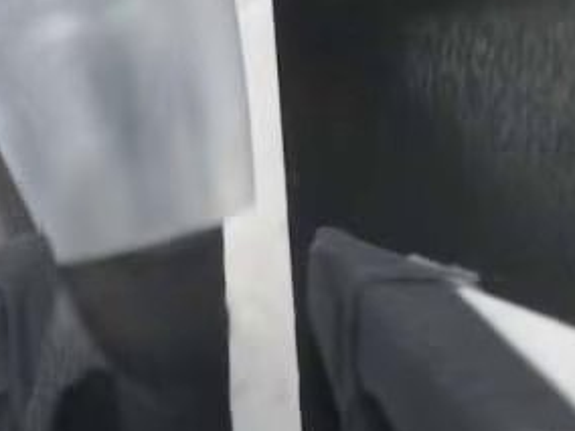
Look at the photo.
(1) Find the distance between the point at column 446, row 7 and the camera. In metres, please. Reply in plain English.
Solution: Seen from the camera, the point at column 446, row 7 lies at a depth of 0.195 metres.
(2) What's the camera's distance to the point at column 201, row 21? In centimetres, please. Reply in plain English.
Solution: The point at column 201, row 21 has a depth from the camera of 14.7 centimetres.
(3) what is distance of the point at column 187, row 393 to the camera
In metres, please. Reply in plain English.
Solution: In camera coordinates, the point at column 187, row 393 has a depth of 0.173 metres.
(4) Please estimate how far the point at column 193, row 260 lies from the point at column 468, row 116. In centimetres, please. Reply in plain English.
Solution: The distance separating the point at column 193, row 260 and the point at column 468, row 116 is roughly 4.5 centimetres.
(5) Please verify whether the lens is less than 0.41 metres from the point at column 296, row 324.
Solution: yep
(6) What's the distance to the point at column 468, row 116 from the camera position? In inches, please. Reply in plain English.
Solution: Relative to the camera, the point at column 468, row 116 sits at a depth of 7.4 inches.
